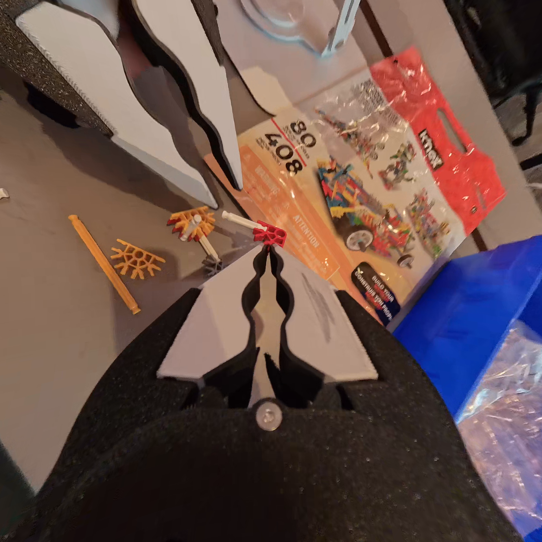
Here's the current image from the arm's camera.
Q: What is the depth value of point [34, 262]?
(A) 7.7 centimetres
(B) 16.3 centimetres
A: (B) 16.3 centimetres
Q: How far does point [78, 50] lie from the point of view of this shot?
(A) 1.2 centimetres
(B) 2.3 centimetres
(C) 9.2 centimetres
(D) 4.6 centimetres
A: (C) 9.2 centimetres
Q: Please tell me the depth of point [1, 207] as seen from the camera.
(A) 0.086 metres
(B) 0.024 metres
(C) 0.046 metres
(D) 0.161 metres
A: (D) 0.161 metres
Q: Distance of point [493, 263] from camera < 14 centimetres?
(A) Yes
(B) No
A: (B) No
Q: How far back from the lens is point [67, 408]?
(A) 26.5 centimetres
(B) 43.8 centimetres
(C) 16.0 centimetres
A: (C) 16.0 centimetres
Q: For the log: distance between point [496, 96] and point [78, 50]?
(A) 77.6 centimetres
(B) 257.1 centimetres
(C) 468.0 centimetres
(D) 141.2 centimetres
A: (D) 141.2 centimetres
